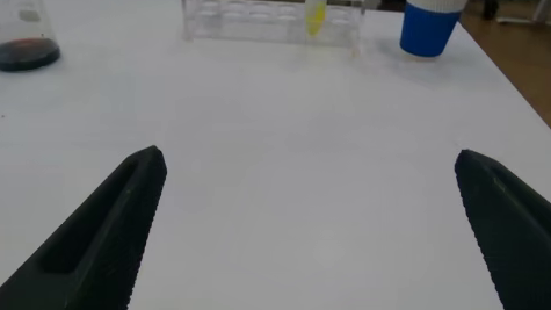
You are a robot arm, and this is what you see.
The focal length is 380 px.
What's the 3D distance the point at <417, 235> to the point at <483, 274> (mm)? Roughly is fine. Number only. 51
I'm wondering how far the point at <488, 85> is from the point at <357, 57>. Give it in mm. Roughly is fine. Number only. 167
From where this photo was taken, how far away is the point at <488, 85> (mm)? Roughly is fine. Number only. 467
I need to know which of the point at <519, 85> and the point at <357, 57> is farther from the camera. point at <519, 85>
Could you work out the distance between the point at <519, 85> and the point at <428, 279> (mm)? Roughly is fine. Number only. 2192
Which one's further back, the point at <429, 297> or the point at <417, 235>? point at <417, 235>
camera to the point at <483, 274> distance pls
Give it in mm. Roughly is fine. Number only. 257
